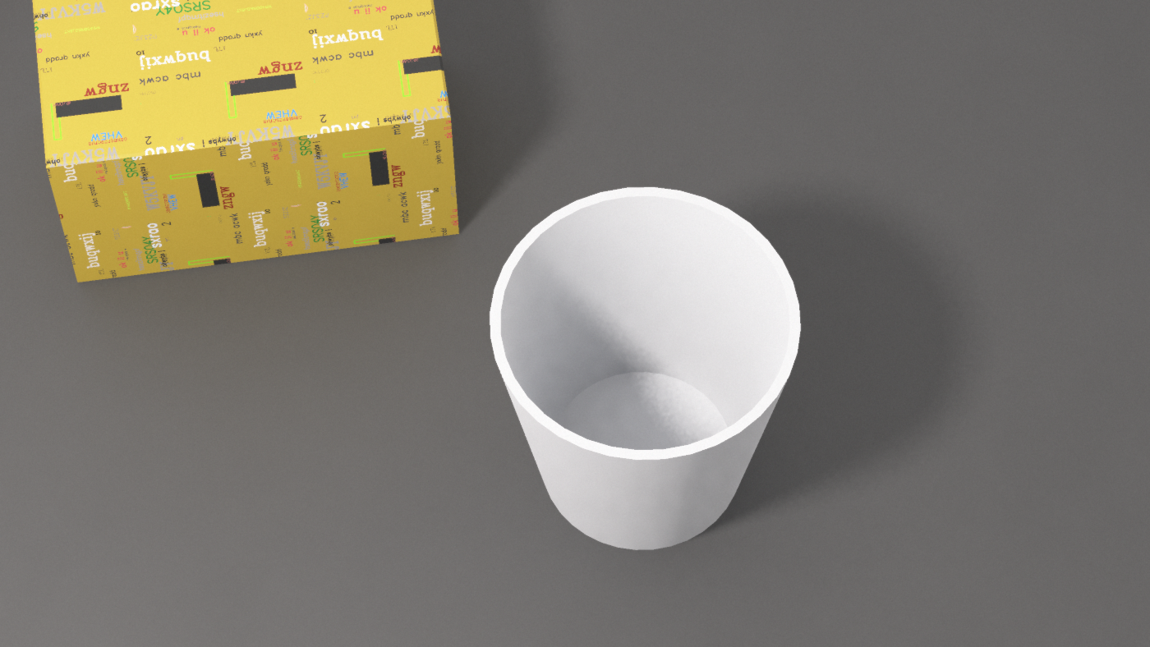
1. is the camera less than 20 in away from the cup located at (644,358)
No.
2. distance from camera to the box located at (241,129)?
Around 40.2 in.
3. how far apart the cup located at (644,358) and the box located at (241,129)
Around 5.6 in.
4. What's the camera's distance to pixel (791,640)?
Around 40.1 in.
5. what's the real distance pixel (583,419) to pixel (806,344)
Around 3.0 in.
